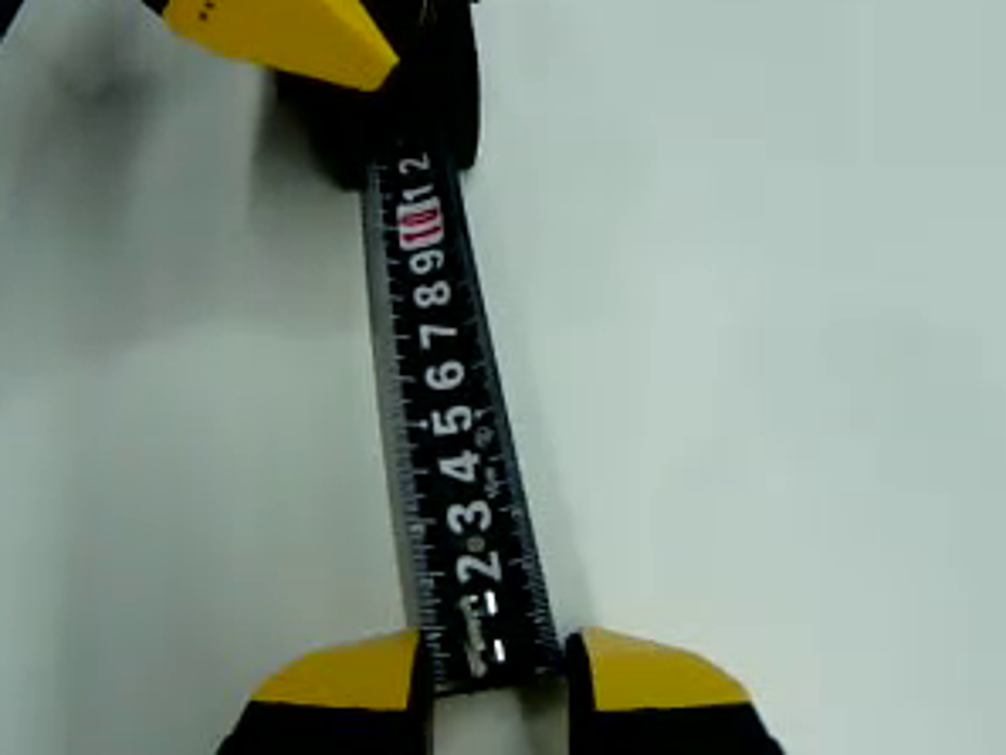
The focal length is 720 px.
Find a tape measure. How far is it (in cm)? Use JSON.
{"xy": [475, 580], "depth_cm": 12.1}
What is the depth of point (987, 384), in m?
0.15
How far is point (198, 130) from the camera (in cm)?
21.0
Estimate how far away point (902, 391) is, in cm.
14.8
